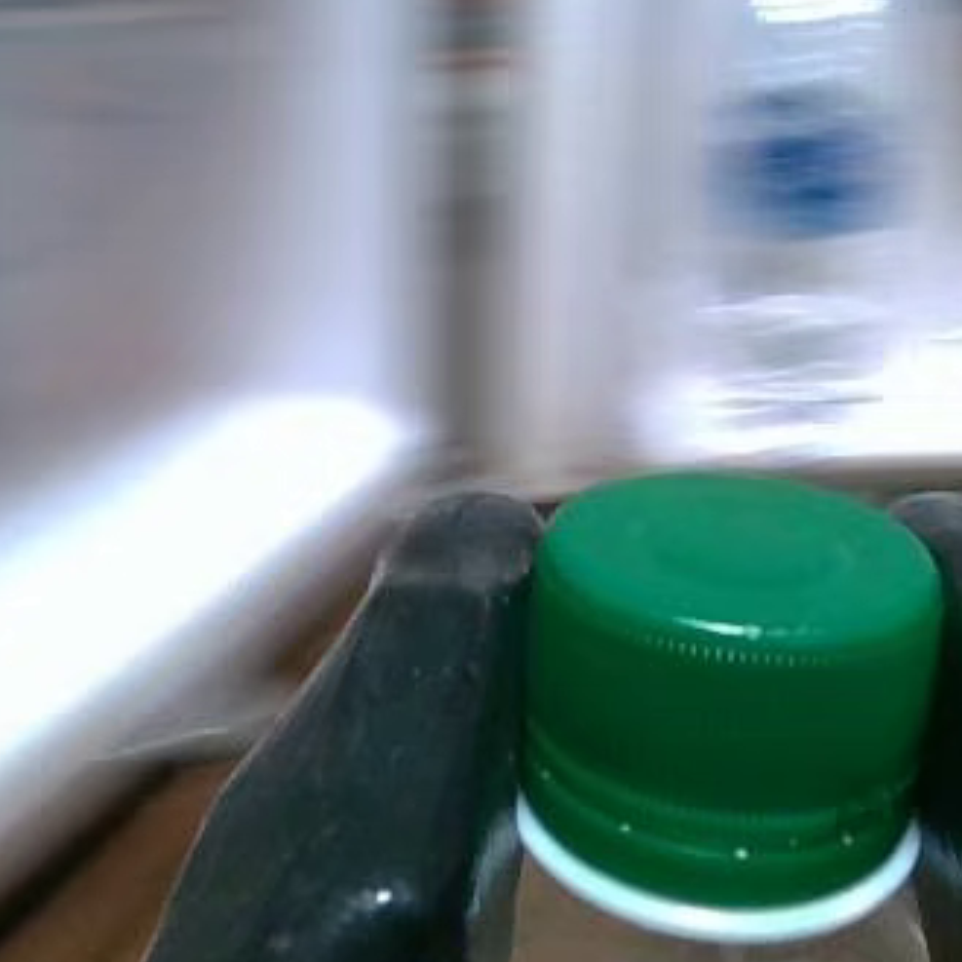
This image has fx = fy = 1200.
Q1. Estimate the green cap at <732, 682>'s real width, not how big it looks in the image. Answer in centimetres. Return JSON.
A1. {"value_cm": 2.5}

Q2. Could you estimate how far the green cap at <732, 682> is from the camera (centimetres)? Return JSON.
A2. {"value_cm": 6.9}

